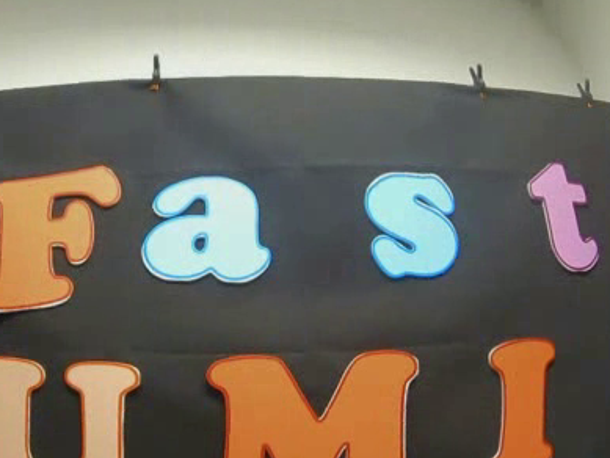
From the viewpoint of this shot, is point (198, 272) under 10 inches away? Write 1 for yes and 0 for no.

0

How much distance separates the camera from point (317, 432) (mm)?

Around 670 millimetres.

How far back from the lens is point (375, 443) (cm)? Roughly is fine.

Around 67 centimetres.

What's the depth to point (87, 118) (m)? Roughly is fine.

Around 0.86 metres.

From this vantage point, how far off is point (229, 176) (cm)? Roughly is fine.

Around 83 centimetres.

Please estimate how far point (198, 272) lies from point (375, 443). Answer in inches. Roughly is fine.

Around 16 inches.

